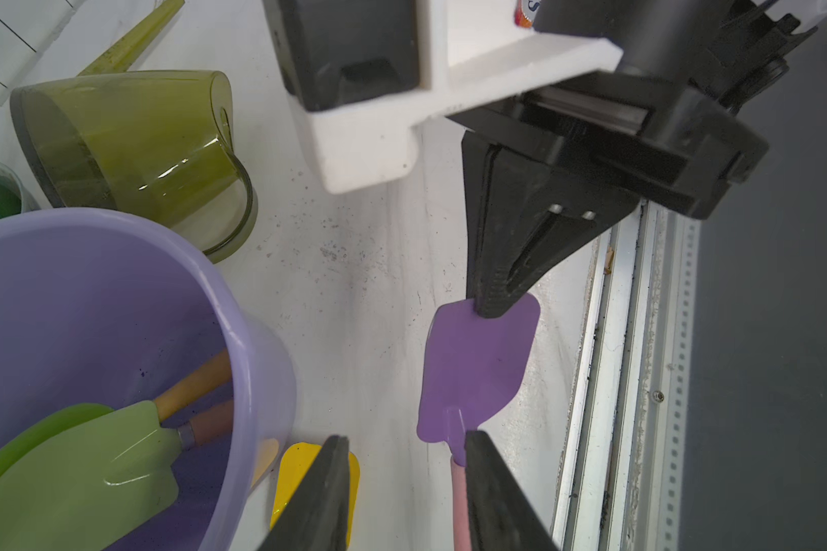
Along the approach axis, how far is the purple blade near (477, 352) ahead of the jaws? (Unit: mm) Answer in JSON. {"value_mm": 84}
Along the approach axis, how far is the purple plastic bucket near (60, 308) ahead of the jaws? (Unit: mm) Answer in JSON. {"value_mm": 129}
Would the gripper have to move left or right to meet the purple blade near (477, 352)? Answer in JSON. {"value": "right"}
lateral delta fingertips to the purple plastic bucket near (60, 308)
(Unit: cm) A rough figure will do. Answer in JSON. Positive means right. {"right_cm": -23}
